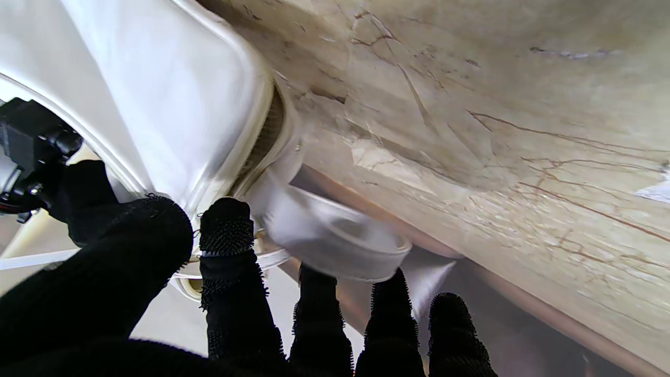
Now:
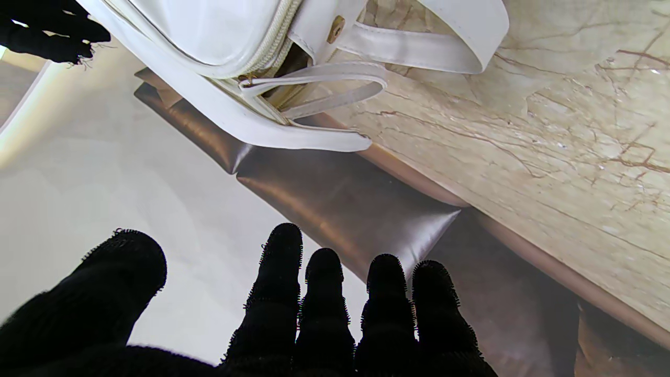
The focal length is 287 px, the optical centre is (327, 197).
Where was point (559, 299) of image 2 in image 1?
[563, 350]
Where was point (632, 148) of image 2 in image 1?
[565, 242]
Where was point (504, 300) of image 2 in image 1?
[507, 353]
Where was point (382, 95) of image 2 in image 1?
[362, 172]
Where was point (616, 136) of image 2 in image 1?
[548, 232]
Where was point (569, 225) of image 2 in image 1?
[551, 284]
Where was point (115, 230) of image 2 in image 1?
hidden
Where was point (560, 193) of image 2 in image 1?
[530, 260]
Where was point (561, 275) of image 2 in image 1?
[562, 324]
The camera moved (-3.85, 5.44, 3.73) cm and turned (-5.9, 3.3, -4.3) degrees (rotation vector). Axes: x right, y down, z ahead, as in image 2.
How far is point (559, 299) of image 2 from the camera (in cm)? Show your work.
Match in image 1: (563, 350)
Lens distortion: small
With the camera's turn undone = (563, 350) rotated by (5.9, -3.3, 4.3) degrees = (516, 323)
Parallax in x = 516 - 559 = -43 px
Pixels from centre = 516 - 327 = 189 px
Depth = (focal length * move right - pixels from centre * move ahead) / parallax = (287 * (-3.85) - 189 * 3.73) / (-43) = (-1104.95 - 704.97) / (-43) = -1809.92 / (-43) = 42.1 cm
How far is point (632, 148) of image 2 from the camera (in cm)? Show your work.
Match in image 1: (565, 242)
Lens distortion: small
With the camera's turn undone = (565, 242) rotated by (5.9, -3.3, 4.3) degrees = (533, 227)
Parallax in x = 533 - 632 = -99 px
Pixels from centre = 533 - 327 = 206 px
Depth = (focal length * move right - pixels from centre * move ahead) / parallax = (287 * (-3.85) - 206 * 3.73) / (-99) = (-1104.95 - 768.38) / (-99) = -1873.33 / (-99) = 18.9 cm
